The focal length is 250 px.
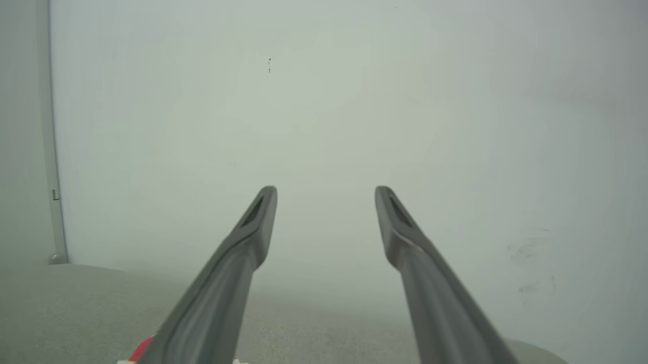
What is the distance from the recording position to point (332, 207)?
2.047ft

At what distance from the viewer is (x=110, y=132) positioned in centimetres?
72.5

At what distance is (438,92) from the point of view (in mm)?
552

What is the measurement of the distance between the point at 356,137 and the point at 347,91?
113 millimetres

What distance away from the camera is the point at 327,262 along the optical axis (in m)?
0.640

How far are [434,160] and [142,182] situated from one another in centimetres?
81.3

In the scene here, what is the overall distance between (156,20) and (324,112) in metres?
0.544

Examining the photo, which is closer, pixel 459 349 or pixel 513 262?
pixel 459 349

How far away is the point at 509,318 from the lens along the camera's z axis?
22.51 inches

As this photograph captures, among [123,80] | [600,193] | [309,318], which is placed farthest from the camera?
[123,80]

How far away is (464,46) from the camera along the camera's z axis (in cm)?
53.1

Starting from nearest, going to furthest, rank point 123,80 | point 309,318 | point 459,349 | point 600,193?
point 459,349 → point 309,318 → point 600,193 → point 123,80

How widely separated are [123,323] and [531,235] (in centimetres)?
81.3

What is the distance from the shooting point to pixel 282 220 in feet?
2.134

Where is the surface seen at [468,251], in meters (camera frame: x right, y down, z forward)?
(0.340, 0.171, 0.575)

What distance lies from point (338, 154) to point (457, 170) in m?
0.276

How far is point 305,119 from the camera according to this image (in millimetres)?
614

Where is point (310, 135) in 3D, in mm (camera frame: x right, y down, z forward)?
(-33, -109, 616)

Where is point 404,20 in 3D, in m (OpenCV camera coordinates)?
(0.182, -0.356, 0.545)

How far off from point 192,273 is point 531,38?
103.8cm

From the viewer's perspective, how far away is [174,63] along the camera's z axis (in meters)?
0.662

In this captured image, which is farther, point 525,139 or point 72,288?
point 525,139
